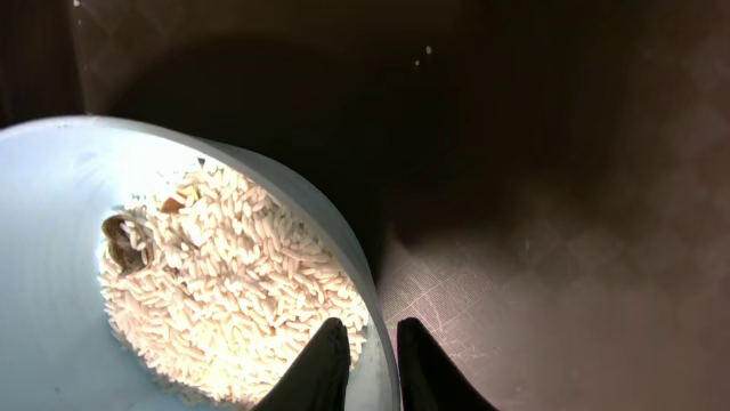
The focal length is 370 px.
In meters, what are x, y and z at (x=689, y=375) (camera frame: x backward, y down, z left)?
(-0.116, 0.053, -0.102)

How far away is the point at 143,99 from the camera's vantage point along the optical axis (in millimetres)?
113

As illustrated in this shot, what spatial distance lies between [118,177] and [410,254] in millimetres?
91

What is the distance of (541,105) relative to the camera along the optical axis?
10.0 centimetres

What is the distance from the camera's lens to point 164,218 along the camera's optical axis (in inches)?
4.51

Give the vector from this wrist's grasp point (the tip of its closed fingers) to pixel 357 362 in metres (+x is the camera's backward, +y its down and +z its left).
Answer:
(-0.021, 0.015, 0.002)

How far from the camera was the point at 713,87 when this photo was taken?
9.4cm

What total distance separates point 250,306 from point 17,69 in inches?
3.97

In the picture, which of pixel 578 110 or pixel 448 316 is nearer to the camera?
pixel 578 110

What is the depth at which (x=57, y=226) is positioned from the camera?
0.349 ft

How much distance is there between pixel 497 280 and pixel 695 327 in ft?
0.20

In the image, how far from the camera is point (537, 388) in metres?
0.12

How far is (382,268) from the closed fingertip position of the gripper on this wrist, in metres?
0.03

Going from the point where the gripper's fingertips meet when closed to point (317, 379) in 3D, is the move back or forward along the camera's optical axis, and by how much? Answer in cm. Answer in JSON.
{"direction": "back", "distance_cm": 2.9}

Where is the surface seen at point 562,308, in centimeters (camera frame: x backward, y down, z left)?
(-11.5, 3.2, -6.1)

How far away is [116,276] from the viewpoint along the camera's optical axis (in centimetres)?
12.1

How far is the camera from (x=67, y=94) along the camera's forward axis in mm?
115

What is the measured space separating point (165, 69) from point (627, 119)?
0.431 feet

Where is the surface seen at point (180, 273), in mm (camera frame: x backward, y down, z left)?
(-114, 21, 58)

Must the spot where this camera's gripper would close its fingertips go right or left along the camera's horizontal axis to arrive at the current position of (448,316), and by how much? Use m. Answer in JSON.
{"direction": "right", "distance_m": 0.027}

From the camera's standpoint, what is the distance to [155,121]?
11.5cm

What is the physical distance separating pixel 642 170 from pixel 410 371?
0.09 m

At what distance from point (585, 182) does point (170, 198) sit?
0.402ft
